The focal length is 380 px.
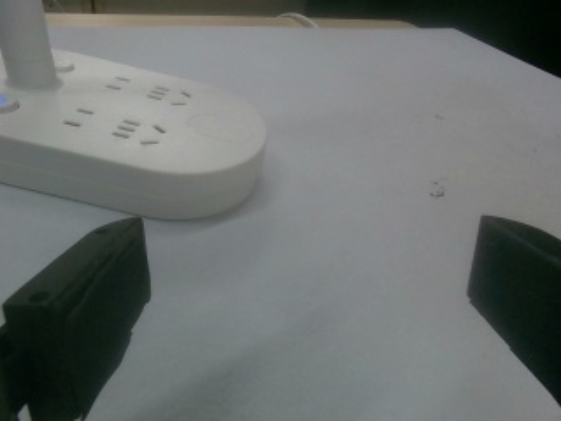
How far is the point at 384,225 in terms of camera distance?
0.220 m

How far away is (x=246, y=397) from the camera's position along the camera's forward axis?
132 millimetres

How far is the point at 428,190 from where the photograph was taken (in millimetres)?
257

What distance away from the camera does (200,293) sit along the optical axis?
16.0 centimetres

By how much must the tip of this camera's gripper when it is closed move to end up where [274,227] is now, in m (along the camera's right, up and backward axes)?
(-0.010, -0.001, -0.086)

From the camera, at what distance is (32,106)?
18.5cm

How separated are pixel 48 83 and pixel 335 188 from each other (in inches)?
6.69

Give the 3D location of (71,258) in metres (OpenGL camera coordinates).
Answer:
(-0.036, -0.008, -0.065)

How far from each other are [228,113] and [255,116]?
0.015 m

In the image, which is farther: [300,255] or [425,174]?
[425,174]

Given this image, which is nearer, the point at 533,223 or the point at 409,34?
the point at 533,223

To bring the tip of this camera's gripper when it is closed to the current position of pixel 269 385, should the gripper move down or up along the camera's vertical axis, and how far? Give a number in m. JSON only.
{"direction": "down", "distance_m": 0.056}

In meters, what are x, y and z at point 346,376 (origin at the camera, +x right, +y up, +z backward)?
(0.025, -0.064, -0.146)

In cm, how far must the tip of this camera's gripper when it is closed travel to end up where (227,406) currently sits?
6.6

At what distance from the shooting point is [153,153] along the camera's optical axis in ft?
0.579

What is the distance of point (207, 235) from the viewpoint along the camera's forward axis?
0.185 metres

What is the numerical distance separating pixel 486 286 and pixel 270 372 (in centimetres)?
8.5

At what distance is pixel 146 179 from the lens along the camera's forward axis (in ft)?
0.558

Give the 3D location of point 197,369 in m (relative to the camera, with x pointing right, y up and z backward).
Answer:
(-0.030, -0.057, -0.136)

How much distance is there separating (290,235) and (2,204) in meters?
0.137

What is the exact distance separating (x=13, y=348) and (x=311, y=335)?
11.6 centimetres

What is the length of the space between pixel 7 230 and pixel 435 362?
0.631 feet

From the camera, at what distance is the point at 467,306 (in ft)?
0.615

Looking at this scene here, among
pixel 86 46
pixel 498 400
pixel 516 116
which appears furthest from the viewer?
pixel 516 116

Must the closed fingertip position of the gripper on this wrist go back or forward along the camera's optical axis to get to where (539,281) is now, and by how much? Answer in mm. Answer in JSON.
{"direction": "back", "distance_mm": 41}

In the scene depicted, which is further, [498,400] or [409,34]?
[409,34]

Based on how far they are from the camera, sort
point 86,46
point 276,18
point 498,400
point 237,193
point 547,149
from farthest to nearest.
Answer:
point 276,18 > point 547,149 > point 86,46 > point 237,193 > point 498,400
